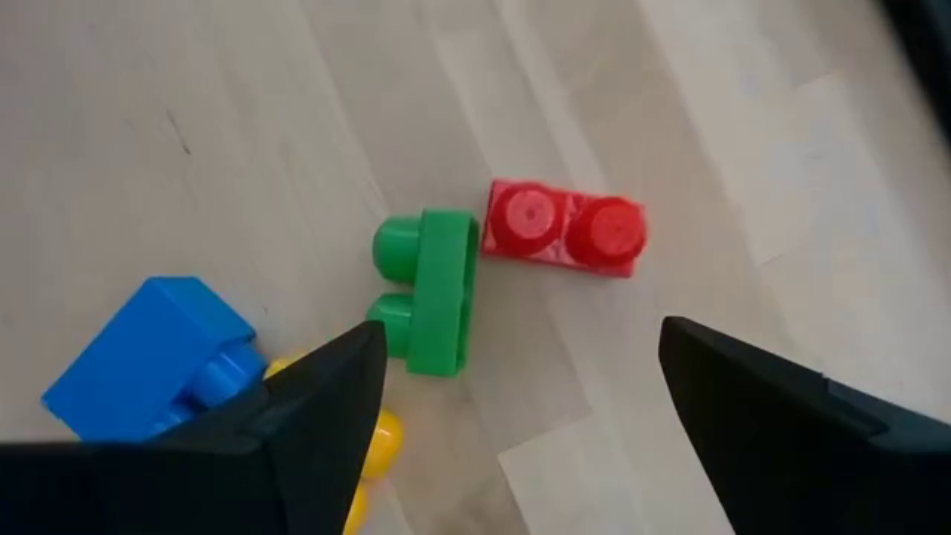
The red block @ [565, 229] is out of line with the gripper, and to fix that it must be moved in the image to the left.
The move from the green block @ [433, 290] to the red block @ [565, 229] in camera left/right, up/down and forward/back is 5 centimeters to the right, 2 centimeters up and 0 centimeters back.
